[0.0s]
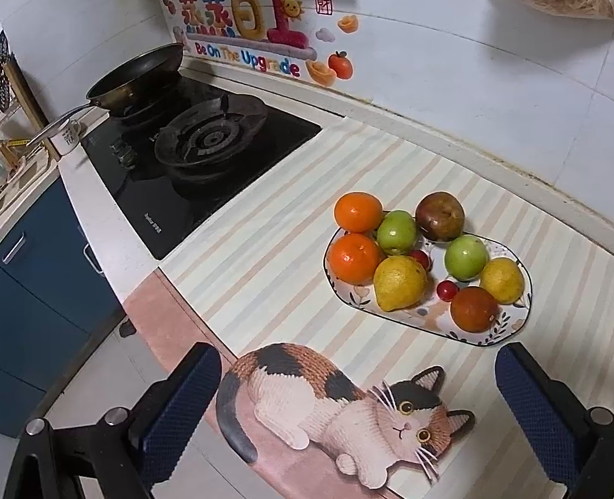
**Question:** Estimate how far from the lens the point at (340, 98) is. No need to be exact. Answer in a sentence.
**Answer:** That's 63 centimetres.

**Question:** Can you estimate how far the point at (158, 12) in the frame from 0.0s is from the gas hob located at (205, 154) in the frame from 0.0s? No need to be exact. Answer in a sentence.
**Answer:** My estimate is 76 centimetres.

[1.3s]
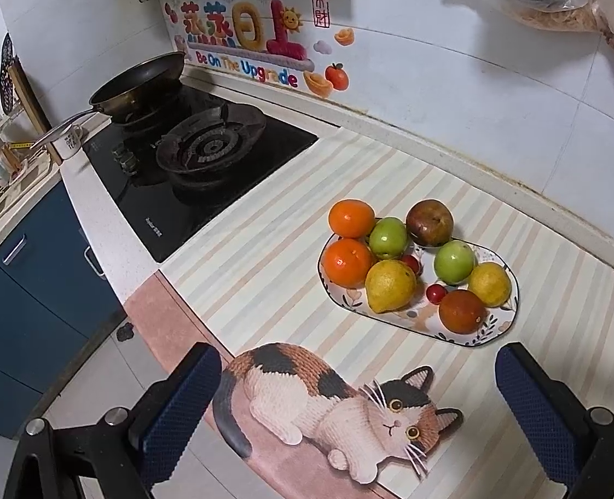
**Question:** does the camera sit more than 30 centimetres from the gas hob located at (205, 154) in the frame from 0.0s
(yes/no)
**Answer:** yes

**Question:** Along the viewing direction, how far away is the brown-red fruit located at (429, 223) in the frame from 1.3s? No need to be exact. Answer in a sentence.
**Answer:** The depth is 40 centimetres.

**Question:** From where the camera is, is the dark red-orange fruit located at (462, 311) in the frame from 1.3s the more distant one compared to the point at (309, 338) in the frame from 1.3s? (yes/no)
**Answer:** no

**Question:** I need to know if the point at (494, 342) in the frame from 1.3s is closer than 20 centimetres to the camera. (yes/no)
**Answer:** no

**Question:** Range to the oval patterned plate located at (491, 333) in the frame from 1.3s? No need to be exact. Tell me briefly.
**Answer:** About 36 centimetres.

